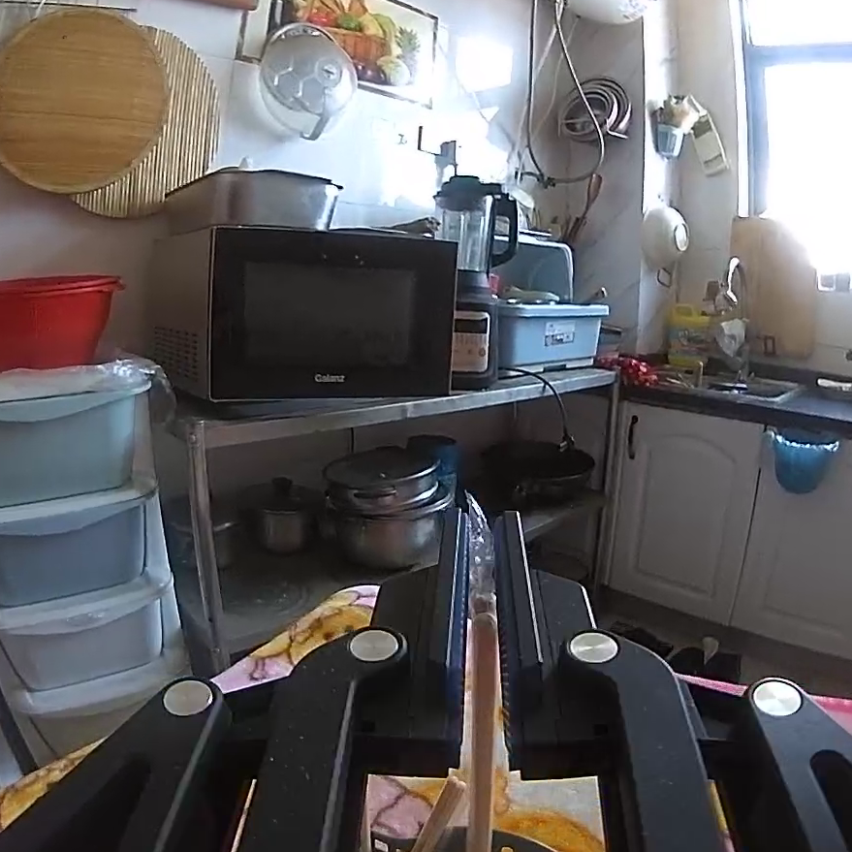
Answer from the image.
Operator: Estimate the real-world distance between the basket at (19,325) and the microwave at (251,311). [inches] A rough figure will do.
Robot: About 14 in apart.
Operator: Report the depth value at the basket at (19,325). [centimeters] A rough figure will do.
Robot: About 62 cm from the camera.
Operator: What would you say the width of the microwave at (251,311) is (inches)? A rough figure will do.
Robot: I'd put it at 10 in.
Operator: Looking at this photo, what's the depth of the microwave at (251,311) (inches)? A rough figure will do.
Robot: 32 in from the camera.
